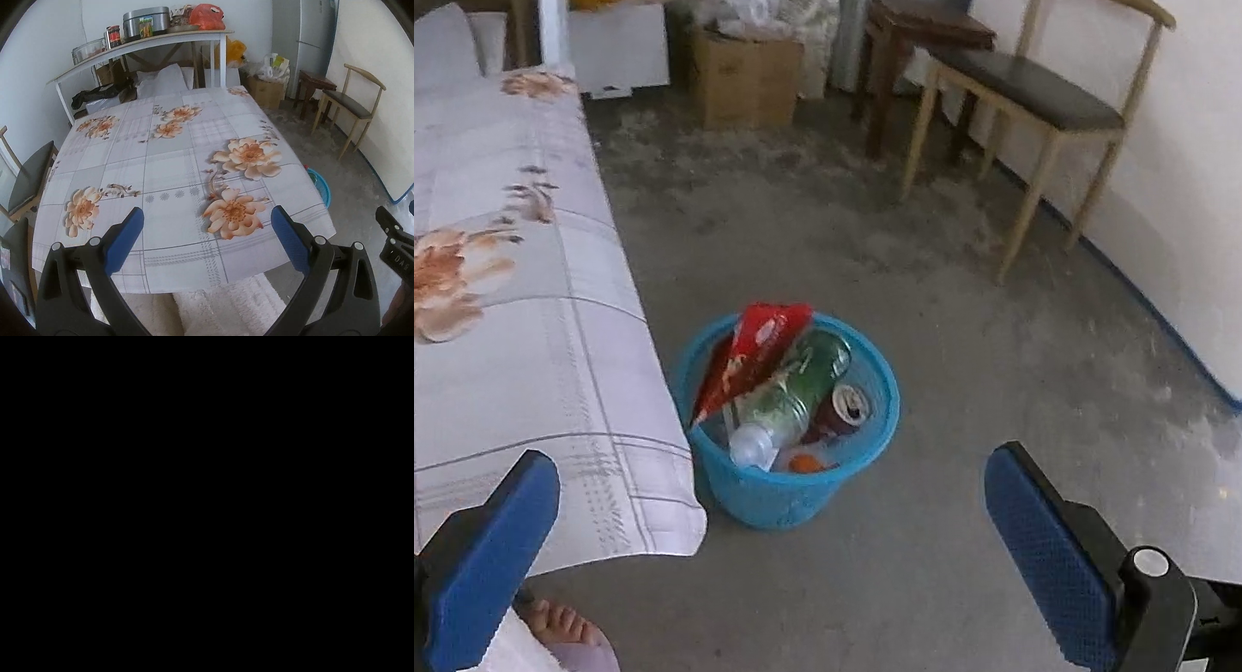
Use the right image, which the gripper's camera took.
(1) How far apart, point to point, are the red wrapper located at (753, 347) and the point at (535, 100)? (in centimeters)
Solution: 36.8 cm
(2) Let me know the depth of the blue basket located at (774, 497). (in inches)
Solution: 22.6 in
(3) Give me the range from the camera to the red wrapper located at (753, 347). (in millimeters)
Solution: 597 mm
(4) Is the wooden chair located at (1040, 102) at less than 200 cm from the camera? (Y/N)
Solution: Y
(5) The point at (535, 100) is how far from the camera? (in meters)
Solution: 0.449 m
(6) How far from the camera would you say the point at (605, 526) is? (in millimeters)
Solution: 195 mm
